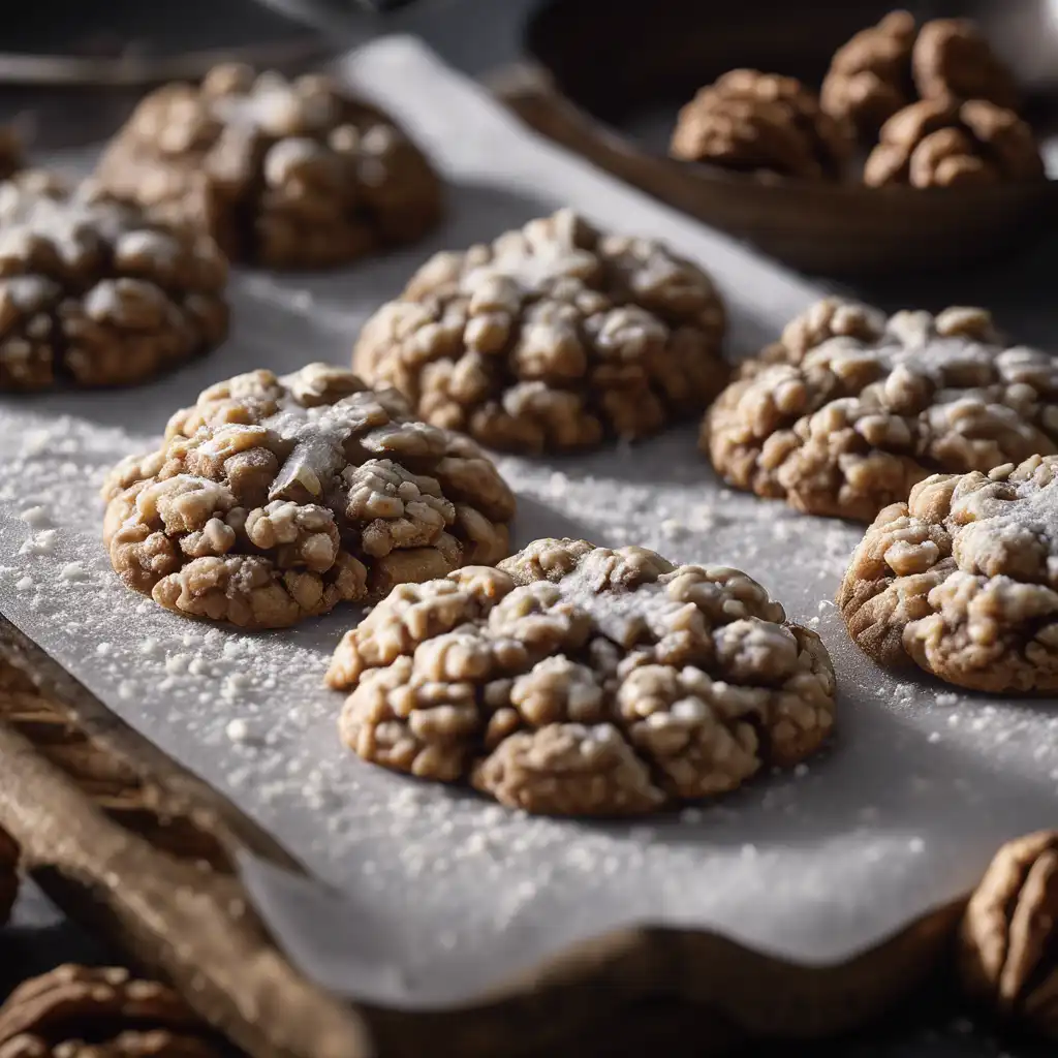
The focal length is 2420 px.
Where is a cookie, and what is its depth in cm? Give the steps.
Position in the image: (585, 679)
Edges: (327, 679), (831, 684)
Span in the image = sqrt((831 - 327)^2 + (684 - 679)^2) = 504 px
Physical span ≈ 7.3 cm
Distance = focal length * physical span / span in the image = 2420 * 7.3 / 504 = 35.1 cm
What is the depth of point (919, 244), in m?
0.487
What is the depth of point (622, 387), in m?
0.437
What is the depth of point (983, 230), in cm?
48.6
